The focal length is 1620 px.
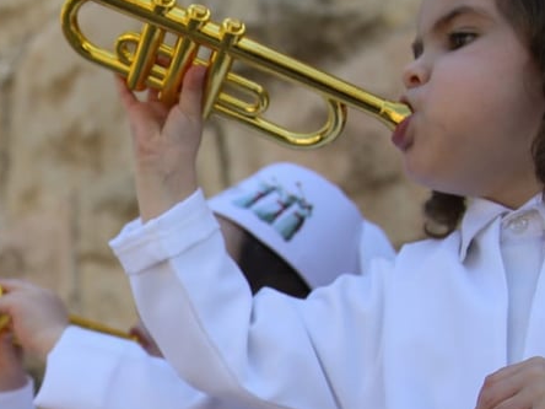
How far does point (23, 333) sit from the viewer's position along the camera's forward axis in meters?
2.55

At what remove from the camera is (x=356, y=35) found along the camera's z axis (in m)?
3.93

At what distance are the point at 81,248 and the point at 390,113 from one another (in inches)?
94.7

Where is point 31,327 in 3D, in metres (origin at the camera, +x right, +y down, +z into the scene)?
(-0.38, 0.19, 2.55)

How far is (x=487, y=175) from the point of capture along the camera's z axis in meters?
2.12

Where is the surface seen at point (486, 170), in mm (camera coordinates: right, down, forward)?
(279, -44, 2119)

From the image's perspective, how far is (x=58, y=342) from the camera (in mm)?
2446

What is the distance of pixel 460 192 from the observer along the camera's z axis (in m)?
2.17

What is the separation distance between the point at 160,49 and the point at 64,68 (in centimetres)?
247

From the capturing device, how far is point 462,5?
220 cm

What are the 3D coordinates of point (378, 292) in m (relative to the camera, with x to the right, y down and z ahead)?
(0.14, 0.12, 2.16)

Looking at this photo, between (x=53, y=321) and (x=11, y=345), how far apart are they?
0.90 ft

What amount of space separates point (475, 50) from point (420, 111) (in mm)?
111

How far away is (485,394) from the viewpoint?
1.78 metres

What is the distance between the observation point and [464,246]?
2108 millimetres

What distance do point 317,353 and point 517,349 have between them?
289 mm

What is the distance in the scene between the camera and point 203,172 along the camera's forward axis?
4230 millimetres

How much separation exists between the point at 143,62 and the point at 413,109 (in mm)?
398
